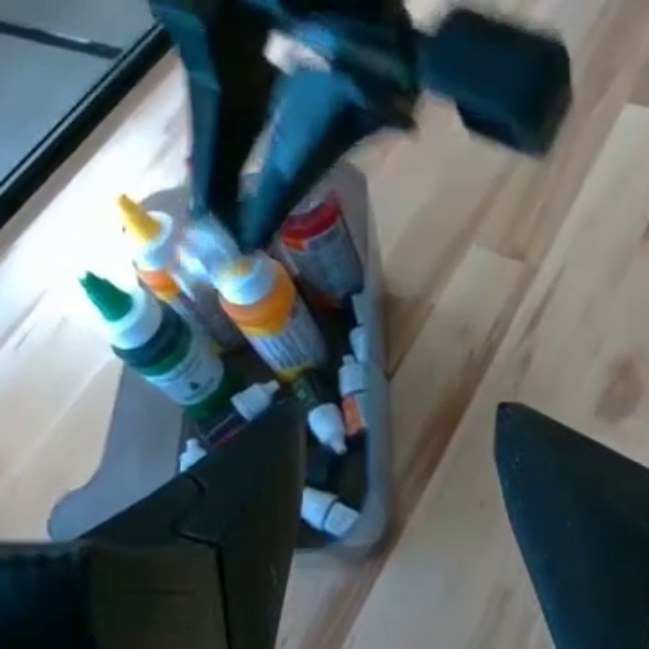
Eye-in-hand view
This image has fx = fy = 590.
How far in front of the tool tip does the white cap seen at (251,399) sit along the approach axis, ignoring sideways offset (meters)? Round it.
Answer:
0.19
teleop check: sideways distance from claw to the white cap seen at (251,399) (meters)? Round it. Use signs: + is left.
Answer:
0.07
